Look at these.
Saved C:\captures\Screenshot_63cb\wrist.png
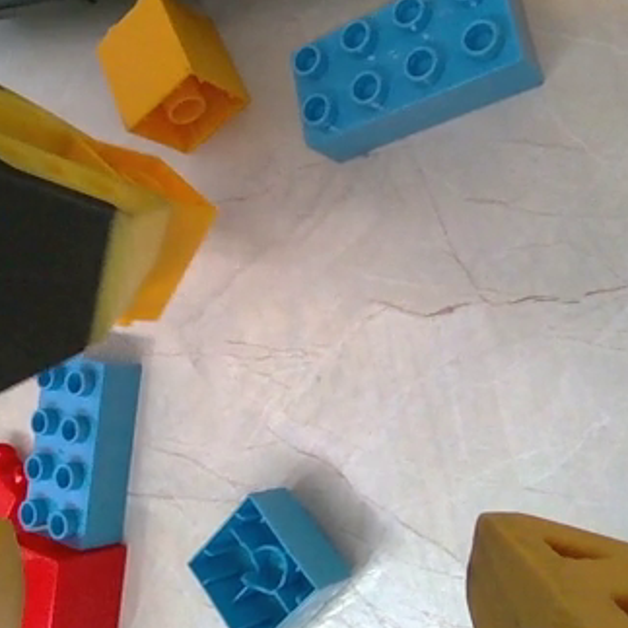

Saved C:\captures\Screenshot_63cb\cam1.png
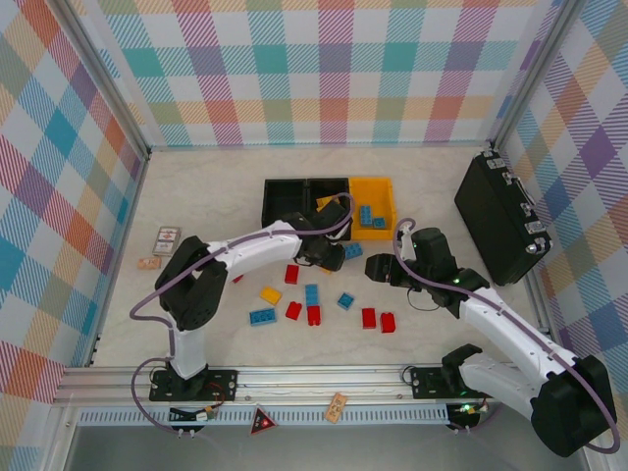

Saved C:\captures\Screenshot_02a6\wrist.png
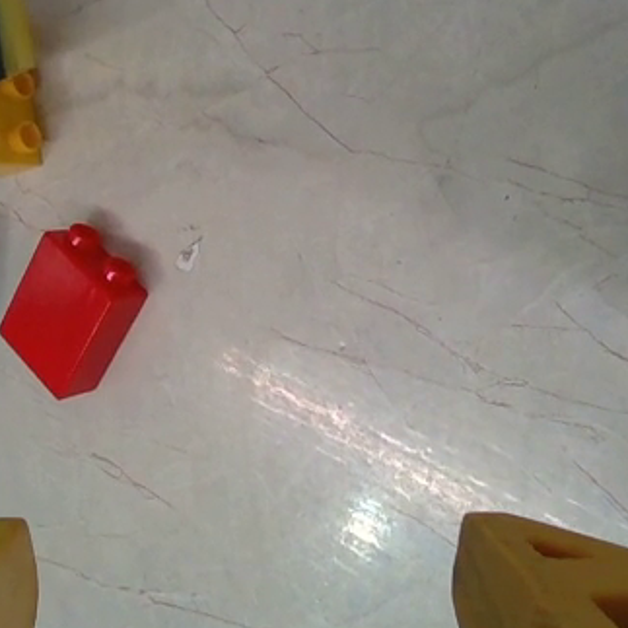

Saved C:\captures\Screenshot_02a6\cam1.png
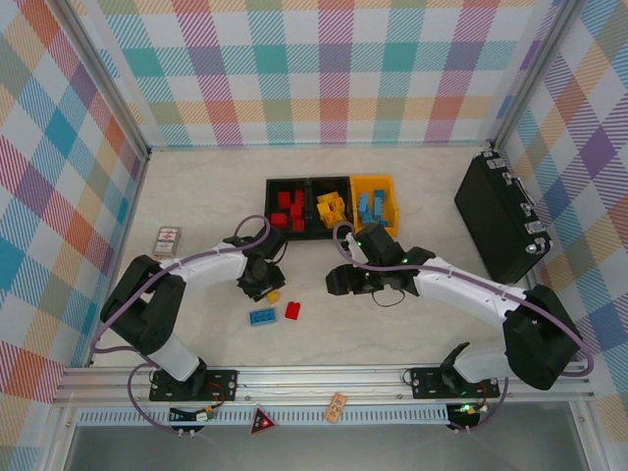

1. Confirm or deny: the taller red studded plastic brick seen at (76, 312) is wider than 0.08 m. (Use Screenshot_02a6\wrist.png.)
no
